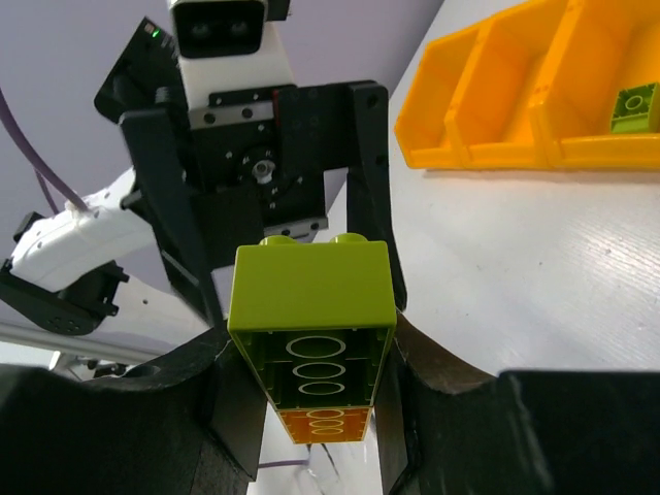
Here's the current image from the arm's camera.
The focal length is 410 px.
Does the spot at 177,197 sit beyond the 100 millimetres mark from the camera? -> yes
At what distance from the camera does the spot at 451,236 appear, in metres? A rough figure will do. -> Depth: 0.53 metres.
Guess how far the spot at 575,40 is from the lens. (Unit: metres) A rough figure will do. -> The spot at 575,40 sits about 0.37 metres away.
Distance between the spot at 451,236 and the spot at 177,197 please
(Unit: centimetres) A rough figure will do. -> My estimate is 41 centimetres.
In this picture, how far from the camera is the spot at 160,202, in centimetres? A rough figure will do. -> Roughly 19 centimetres.
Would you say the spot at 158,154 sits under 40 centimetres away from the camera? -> yes
